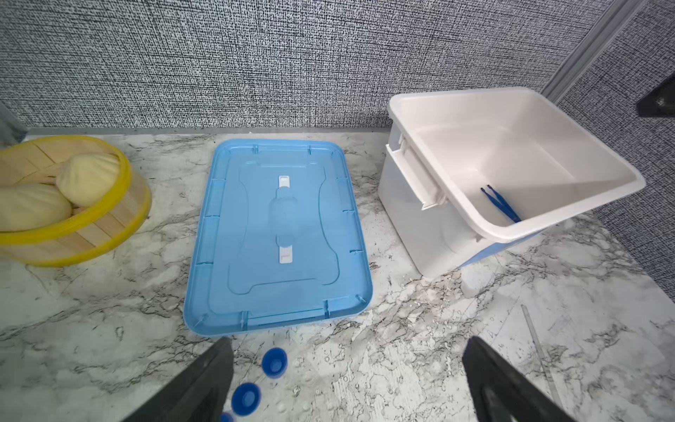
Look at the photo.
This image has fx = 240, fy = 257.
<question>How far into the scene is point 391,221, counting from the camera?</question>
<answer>approx. 42.4 cm</answer>
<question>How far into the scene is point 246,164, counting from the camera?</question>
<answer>approx. 44.1 cm</answer>
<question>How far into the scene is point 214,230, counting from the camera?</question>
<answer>approx. 35.8 cm</answer>
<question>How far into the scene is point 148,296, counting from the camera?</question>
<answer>approx. 30.2 cm</answer>
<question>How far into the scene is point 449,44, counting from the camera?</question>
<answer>approx. 51.2 cm</answer>
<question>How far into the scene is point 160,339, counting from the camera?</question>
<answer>approx. 28.0 cm</answer>
